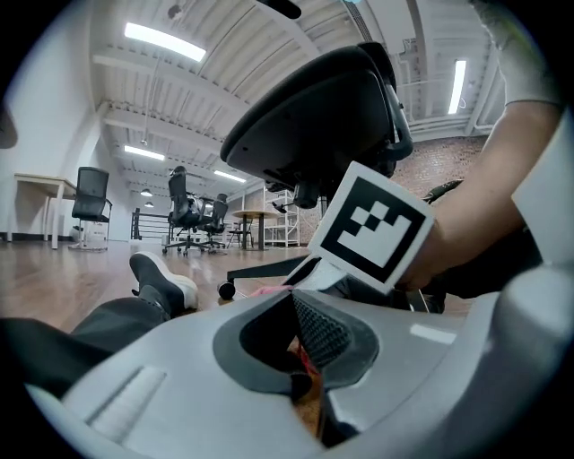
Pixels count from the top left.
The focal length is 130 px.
I'd like the distance from the camera to point (204, 282).
A: 57.2 cm
B: 88.6 cm
A
Compute the depth of point (383, 166) in camera coordinates.
A: 63.3 cm
B: 36.3 cm
B
What distance is point (326, 229) from the camera at?
A: 8.4 cm
B: 16.0 cm
C: 30.5 cm
D: 58.1 cm
A
